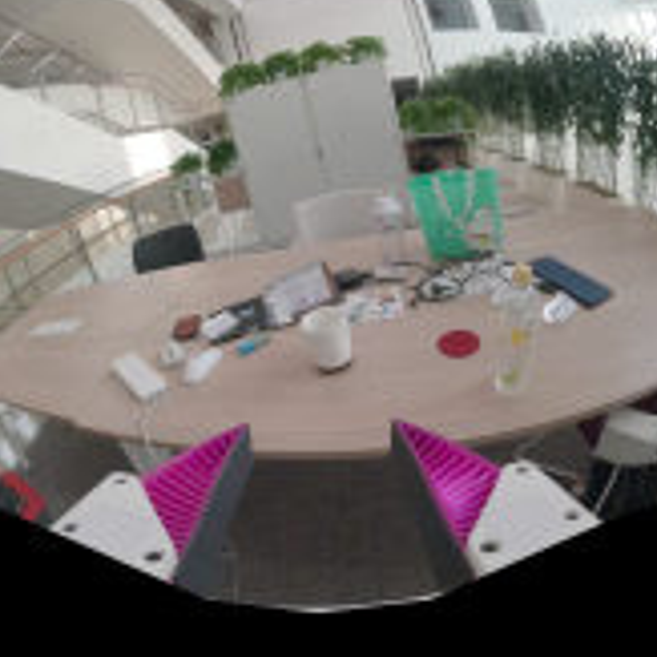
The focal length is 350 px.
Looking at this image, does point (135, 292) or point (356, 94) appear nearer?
point (135, 292)

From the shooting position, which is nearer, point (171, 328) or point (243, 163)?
point (171, 328)

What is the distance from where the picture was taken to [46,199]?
299.0 centimetres

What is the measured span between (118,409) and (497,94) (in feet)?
16.167

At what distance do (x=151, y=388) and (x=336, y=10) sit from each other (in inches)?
351.02

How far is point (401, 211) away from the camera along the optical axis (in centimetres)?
95.4

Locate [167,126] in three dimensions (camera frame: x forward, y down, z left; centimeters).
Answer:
(517.1, -361.1, 295.0)

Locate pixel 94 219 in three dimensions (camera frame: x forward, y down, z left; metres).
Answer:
(3.816, -1.387, 3.151)

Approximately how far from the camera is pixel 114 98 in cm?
389.9

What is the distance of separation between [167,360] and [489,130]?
522.7 centimetres

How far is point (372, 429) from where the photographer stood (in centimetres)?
55.9

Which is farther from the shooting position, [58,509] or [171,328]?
[58,509]

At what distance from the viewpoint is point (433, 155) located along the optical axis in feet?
10.242

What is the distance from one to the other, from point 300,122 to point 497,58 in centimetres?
280.0

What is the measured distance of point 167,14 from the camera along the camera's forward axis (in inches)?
159.53

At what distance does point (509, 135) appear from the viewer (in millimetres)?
3772

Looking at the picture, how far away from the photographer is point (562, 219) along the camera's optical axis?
3.643 ft

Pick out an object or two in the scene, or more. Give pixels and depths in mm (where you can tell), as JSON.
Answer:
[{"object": "clear cup", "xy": [513, 352]}, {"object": "white mug-like vessel", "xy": [336, 336], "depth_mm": 650}, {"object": "green bag", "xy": [457, 207], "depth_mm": 921}]
